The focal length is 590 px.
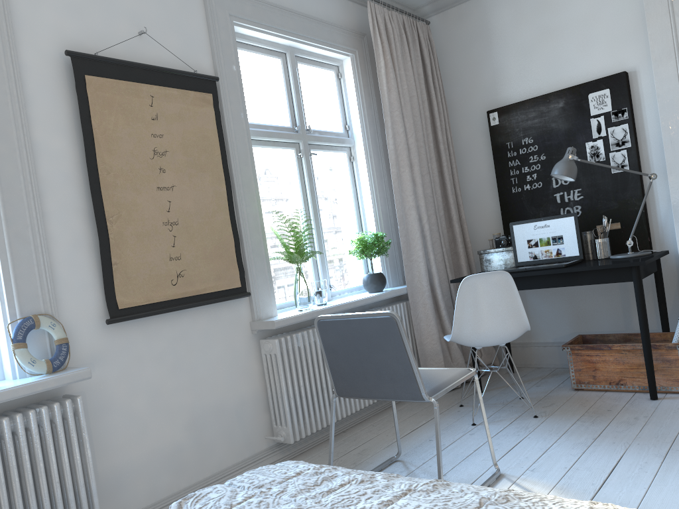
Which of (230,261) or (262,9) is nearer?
(230,261)

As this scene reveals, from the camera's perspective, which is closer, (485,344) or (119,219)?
(119,219)

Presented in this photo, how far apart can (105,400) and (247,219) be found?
115cm

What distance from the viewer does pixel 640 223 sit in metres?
3.74

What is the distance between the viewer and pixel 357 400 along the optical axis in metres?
3.44

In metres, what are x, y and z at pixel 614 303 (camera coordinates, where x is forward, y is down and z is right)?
(3.95, 0.26, 1.84)

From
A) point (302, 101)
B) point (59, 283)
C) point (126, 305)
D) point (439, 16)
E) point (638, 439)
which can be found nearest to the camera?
point (59, 283)

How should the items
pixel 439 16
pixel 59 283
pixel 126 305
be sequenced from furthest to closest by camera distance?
pixel 439 16
pixel 126 305
pixel 59 283

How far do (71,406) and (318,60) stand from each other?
2.66m

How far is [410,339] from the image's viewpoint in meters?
3.94

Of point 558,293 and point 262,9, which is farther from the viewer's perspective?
point 558,293

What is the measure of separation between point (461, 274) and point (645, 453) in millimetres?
1962

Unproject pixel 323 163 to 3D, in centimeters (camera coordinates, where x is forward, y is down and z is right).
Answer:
(385, -67, -11)

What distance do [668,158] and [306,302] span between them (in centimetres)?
231

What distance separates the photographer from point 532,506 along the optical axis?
90cm

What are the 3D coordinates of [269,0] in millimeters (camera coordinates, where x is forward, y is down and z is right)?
(3427, -1545, -408)

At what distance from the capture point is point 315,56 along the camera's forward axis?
3821 mm

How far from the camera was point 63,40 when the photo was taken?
244 cm

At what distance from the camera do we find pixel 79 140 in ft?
8.02

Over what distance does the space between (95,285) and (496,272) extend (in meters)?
1.95

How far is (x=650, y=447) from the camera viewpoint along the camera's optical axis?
2.55m

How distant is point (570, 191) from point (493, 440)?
75.2 inches

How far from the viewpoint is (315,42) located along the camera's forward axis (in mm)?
3693
